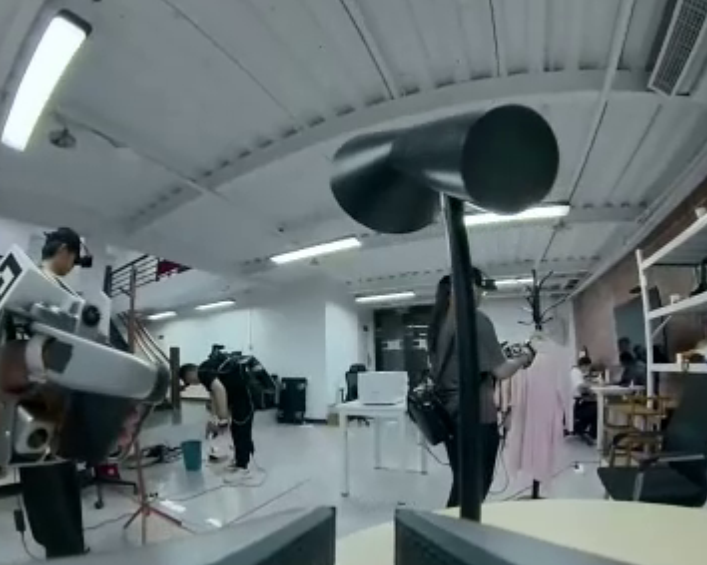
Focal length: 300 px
Question: Say how much deeper pixel (506,298) sits than the stem at (468,362). (in metres)
Answer: Roughly 4.39 m.

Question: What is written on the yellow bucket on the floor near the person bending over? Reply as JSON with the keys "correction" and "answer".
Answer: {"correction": "The bucket near the person bending over is teal, not yellow.", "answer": "No writing can be made out on it."}

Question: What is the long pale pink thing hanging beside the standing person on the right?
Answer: It looks like a pink garment, such as a dress, hanging on a stand.

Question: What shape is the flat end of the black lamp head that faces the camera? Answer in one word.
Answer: Round

